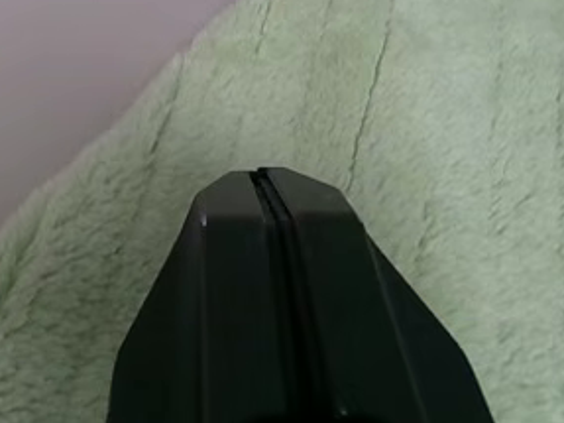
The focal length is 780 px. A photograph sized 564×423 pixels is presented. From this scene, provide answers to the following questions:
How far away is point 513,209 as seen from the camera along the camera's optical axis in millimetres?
106

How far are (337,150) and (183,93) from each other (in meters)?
0.02

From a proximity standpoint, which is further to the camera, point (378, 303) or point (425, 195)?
point (425, 195)

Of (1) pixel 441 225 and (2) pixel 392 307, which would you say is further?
(1) pixel 441 225

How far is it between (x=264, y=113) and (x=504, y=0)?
4.5 centimetres

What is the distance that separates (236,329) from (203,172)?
0.132 feet

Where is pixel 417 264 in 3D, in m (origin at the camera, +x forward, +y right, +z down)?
(0.098, 0.016, 0.006)

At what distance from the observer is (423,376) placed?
6.6 cm

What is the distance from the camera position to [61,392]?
81 millimetres

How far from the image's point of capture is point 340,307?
6.7 cm

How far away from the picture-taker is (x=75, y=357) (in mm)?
84

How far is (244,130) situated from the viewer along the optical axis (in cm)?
10.6

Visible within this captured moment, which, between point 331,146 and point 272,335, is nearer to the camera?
point 272,335

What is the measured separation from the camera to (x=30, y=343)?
8.3 centimetres

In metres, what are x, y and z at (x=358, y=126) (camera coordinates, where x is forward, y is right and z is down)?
(0.108, 0.010, -0.012)

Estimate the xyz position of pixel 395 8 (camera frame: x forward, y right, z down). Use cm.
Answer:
(11.9, 1.7, -3.1)

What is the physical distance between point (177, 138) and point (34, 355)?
1.39 inches

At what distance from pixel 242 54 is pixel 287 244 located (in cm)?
4.9

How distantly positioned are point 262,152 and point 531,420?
4.4 centimetres

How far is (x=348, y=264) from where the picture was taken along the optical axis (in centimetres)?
7.1

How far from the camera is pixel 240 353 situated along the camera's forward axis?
0.206 feet
